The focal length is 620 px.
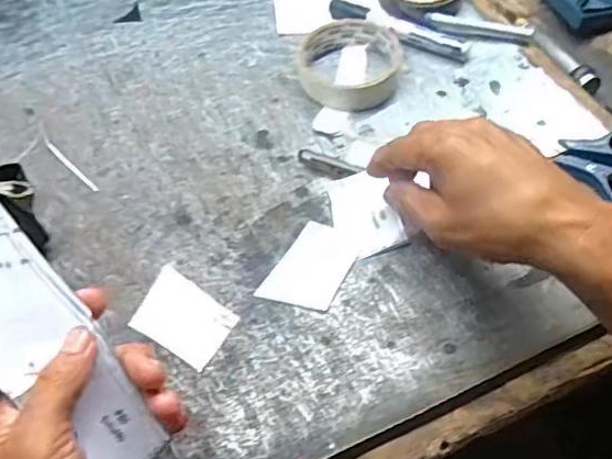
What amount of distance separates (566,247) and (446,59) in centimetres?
27.7

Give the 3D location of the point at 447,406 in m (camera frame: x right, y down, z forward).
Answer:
(0.083, 0.104, 0.359)

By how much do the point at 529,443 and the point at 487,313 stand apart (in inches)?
8.71

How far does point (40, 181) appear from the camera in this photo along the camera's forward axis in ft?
1.544

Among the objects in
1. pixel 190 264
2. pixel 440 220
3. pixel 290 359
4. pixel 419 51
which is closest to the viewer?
pixel 440 220

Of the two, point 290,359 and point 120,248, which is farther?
point 120,248

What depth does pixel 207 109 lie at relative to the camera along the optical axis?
1.688ft

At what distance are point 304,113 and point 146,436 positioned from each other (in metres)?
0.283

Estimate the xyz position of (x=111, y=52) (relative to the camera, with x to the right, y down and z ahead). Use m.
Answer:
(-0.166, -0.152, 0.556)

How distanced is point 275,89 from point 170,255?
173 mm

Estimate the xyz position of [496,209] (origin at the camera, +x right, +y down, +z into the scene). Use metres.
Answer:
(0.100, -0.011, 0.322)

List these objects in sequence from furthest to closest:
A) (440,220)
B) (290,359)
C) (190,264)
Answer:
(190,264) > (290,359) > (440,220)

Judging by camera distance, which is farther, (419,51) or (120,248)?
(419,51)

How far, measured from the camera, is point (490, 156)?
0.327 metres

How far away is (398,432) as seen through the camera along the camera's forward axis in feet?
1.163

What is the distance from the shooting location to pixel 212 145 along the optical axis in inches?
19.32

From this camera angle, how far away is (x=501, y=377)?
36.6 centimetres

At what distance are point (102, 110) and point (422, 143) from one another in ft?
0.933

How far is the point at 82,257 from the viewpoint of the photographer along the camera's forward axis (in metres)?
0.435

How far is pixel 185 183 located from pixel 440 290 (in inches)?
7.98

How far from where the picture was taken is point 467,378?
14.26 inches

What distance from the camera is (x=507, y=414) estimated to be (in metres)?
0.355

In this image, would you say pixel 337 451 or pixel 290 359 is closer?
pixel 337 451
